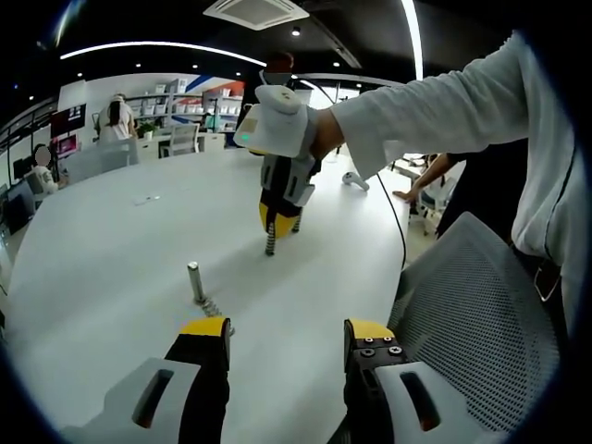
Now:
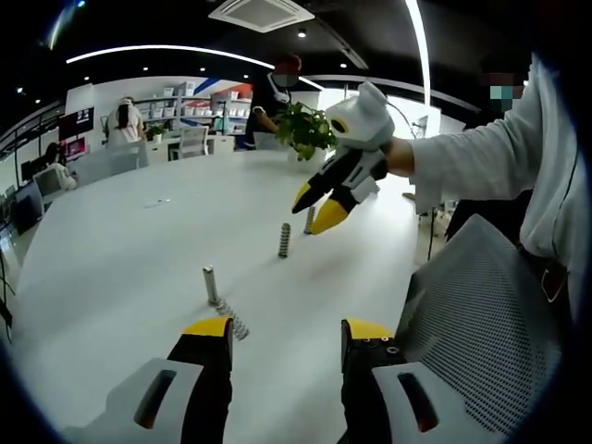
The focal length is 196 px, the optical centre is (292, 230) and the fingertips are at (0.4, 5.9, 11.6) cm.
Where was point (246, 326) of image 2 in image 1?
[232, 324]
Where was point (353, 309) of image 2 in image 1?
[344, 307]
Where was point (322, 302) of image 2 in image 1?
[311, 301]
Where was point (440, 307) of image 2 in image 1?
[431, 306]
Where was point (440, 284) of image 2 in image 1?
[431, 282]
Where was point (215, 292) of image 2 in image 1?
[201, 290]
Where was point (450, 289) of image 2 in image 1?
[440, 287]
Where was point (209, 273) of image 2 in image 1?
[194, 270]
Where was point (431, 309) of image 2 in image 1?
[421, 307]
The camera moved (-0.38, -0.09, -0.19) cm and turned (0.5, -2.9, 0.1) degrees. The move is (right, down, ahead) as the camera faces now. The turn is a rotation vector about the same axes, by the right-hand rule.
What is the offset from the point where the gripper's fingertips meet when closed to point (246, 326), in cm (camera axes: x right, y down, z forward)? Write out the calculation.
In image 1: (232, 324)
Lens distortion: too large to triangulate
Estimated depth ~ 19.7 cm
Right of the camera ~ -5.2 cm
Down from the camera ~ 10.8 cm
Offset = (right, down, depth) - fingertips = (-5.2, 10.8, 19.7) - (0.4, 5.9, 11.6) = (-5.6, 4.9, 8.1) cm
Between the fingers? no
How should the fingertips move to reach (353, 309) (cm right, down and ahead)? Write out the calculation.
In image 1: (344, 307)
Lens distortion: small
Without the rotation = (344, 307) rotated by (-0.5, 2.9, -0.1) degrees = (355, 310)
Parallax in x = 355 - 353 = 2 px, too small to triangulate
Estimated depth ~ 23.6 cm
Right of the camera ~ 8.1 cm
Down from the camera ~ 10.4 cm
Offset = (right, down, depth) - fingertips = (8.1, 10.4, 23.6) - (0.4, 5.9, 11.6) = (7.7, 4.5, 12.0) cm
Between the fingers? no
